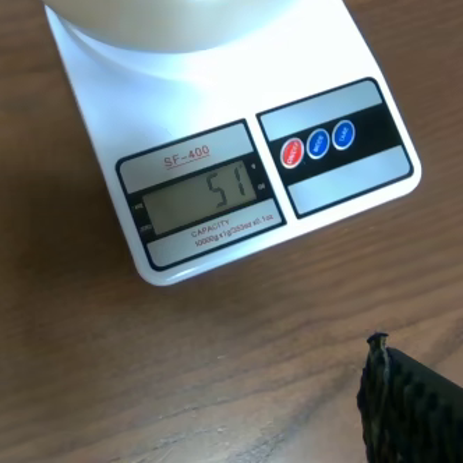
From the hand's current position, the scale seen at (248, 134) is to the right.
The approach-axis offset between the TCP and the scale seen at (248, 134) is 14.5 centimeters.
